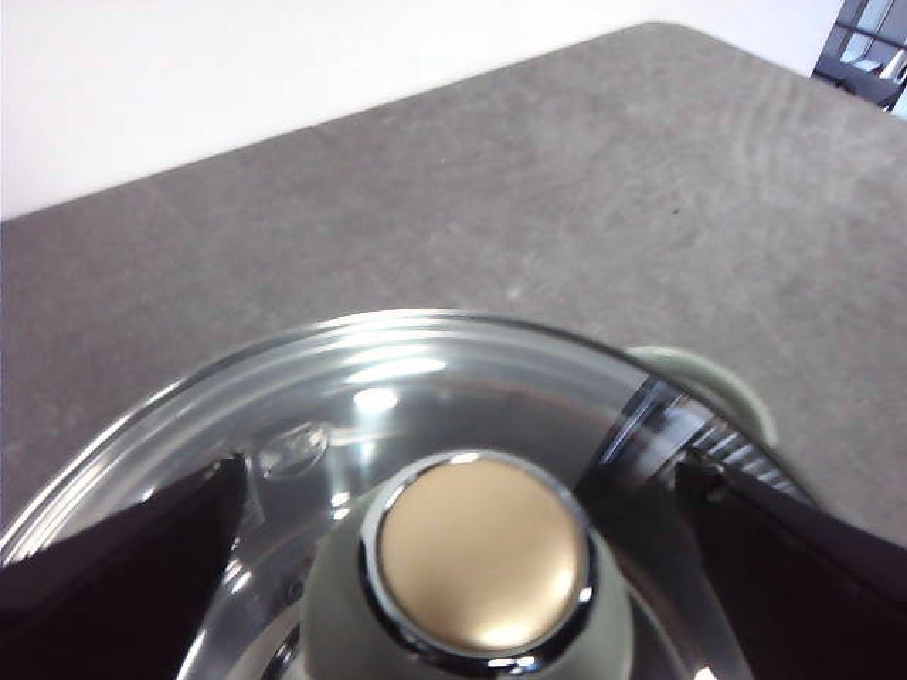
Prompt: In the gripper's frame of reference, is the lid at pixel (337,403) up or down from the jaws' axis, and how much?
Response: 30mm down

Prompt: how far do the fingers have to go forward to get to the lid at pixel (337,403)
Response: 93mm

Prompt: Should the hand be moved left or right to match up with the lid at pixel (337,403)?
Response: left

